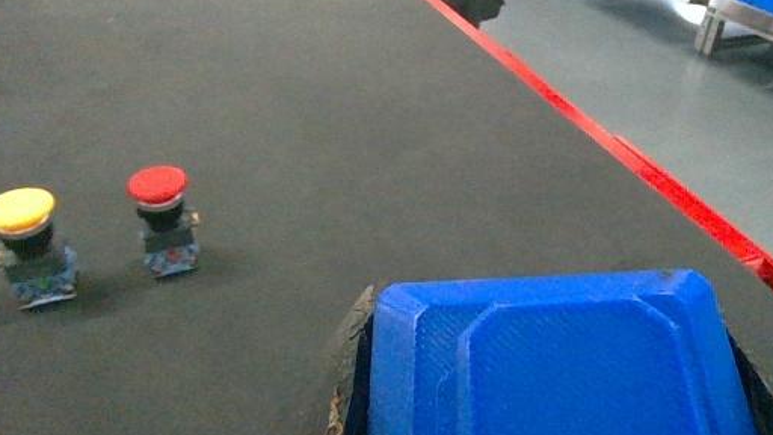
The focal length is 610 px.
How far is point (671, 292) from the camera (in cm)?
7.8
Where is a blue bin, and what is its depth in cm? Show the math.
Location: (545, 396)
Edges: (370, 394), (743, 394)
Size in pixels = 743 - 370 = 373 px
True size ≈ 4.6 cm
Depth = focal length * true size / size in pixels = 610 * 4.6 / 373 = 7.5 cm
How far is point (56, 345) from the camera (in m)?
0.39
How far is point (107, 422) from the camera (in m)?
0.35
